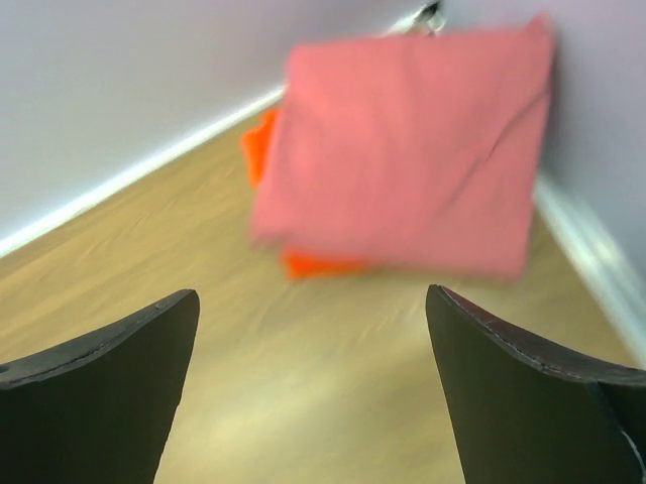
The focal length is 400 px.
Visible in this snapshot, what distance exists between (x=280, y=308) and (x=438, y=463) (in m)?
0.20

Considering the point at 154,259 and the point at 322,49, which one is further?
the point at 154,259

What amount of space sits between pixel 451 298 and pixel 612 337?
30.0cm

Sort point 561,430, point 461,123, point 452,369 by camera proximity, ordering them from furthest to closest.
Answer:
point 461,123
point 452,369
point 561,430

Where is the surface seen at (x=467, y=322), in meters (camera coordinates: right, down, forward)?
(0.038, 0.021, 0.106)

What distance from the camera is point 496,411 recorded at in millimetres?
89

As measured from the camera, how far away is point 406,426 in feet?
1.17

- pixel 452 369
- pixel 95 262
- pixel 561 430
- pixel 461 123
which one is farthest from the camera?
pixel 95 262

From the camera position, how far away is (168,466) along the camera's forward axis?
0.40 meters

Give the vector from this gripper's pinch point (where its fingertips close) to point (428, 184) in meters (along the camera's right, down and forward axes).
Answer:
(0.093, -0.071, 0.188)

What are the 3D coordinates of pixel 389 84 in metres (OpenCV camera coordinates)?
(0.059, -0.148, 0.365)

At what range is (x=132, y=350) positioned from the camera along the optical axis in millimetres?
98

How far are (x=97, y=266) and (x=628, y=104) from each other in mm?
534

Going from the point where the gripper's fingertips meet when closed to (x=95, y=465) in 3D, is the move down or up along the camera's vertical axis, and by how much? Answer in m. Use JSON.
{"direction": "down", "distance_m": 0.027}

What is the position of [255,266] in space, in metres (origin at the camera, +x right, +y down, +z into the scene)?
(-0.074, 0.023, 0.428)

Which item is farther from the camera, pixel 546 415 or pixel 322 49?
pixel 322 49

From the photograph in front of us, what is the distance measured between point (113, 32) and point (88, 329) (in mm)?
321

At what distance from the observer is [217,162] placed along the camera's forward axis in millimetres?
470

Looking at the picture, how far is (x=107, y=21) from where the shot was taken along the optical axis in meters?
0.33

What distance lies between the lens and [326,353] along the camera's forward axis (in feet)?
1.28

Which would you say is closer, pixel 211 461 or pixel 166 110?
pixel 211 461

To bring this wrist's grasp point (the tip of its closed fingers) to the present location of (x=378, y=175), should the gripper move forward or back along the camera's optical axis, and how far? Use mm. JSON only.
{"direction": "forward", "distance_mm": 198}

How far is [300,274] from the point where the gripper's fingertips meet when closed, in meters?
0.27

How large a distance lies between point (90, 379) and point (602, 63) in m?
0.32

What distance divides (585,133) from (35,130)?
0.50 m

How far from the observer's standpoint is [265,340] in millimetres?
407

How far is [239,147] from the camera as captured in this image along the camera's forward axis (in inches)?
18.42
